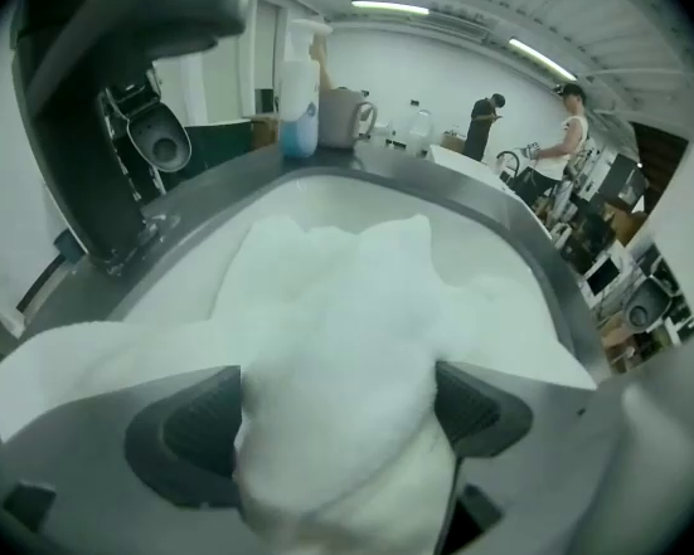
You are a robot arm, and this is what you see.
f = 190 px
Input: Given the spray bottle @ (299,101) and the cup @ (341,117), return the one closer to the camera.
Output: the spray bottle
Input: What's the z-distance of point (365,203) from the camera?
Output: 20cm
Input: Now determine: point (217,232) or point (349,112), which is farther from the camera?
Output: point (349,112)
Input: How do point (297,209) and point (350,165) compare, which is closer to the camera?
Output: point (297,209)
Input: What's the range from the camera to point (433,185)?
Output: 23cm
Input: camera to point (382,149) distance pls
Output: 32cm
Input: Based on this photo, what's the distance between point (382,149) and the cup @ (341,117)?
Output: 12cm
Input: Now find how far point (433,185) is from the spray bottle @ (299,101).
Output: 20cm
